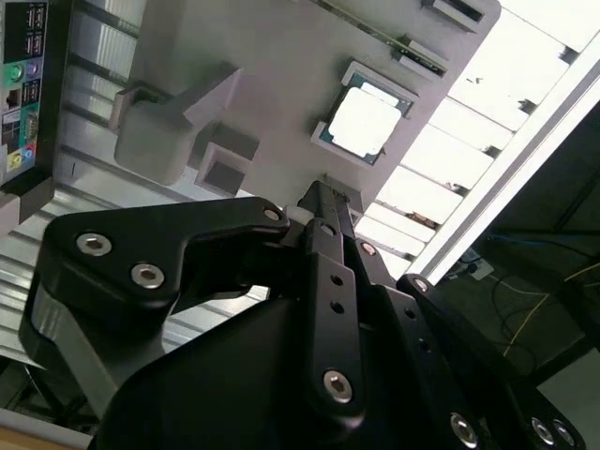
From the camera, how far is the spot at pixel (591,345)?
1516 mm
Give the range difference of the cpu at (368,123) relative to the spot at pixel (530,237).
-924 mm
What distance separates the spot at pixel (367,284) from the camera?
107 mm
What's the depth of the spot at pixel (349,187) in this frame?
315 mm
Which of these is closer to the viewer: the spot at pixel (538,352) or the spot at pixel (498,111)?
the spot at pixel (498,111)
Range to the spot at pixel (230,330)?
74 mm
